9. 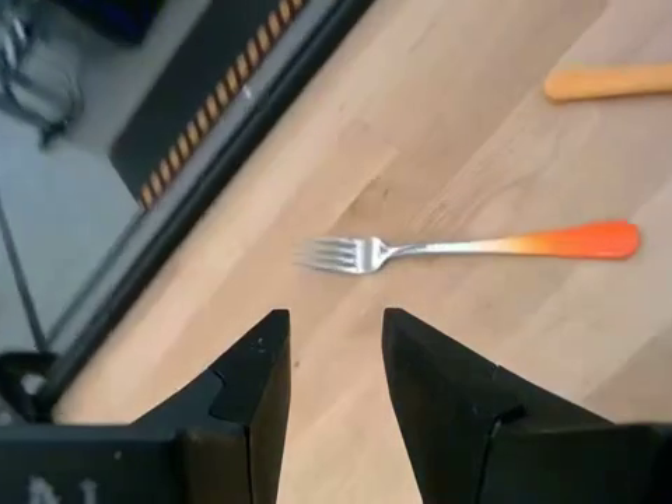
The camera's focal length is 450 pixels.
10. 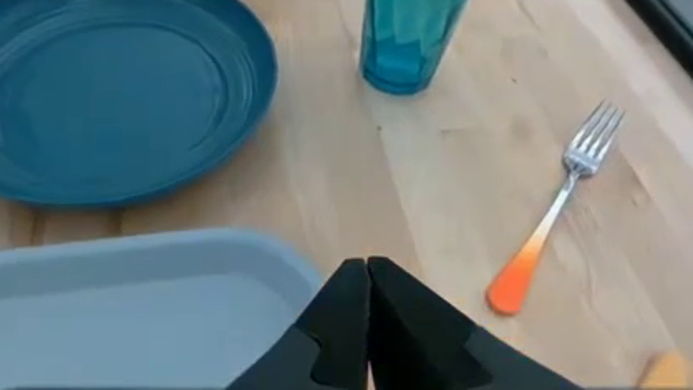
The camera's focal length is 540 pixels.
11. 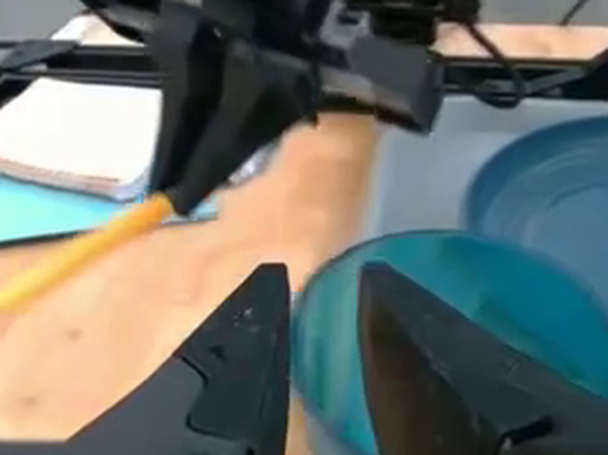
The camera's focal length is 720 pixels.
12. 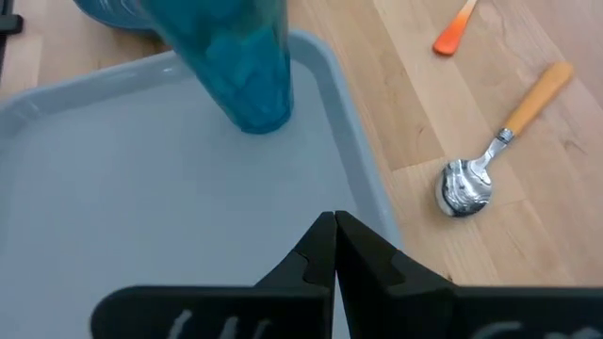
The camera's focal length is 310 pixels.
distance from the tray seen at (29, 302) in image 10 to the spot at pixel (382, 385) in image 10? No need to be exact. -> Approximately 11 inches
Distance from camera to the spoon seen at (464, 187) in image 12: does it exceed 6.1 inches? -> Yes
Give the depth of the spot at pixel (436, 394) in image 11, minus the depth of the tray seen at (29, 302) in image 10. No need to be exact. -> -9 inches
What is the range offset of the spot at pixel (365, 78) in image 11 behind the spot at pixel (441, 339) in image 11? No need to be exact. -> Approximately 8 inches
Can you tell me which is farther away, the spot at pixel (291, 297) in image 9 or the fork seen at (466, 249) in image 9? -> The spot at pixel (291, 297) in image 9
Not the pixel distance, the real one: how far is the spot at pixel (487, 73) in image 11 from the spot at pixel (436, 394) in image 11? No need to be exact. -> Approximately 21 inches
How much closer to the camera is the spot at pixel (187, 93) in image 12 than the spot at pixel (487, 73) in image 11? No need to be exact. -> 11 inches
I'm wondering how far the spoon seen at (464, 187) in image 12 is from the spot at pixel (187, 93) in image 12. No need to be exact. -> Approximately 10 inches
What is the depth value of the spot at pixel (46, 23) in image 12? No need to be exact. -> Approximately 14 inches
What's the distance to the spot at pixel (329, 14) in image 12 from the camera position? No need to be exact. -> Approximately 13 inches
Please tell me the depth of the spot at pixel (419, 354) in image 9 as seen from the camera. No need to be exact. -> Approximately 3 inches
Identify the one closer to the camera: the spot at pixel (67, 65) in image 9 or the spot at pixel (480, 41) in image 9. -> The spot at pixel (480, 41) in image 9
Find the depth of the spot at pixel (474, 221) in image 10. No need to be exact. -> Approximately 14 inches
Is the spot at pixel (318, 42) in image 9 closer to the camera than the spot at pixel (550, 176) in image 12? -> No
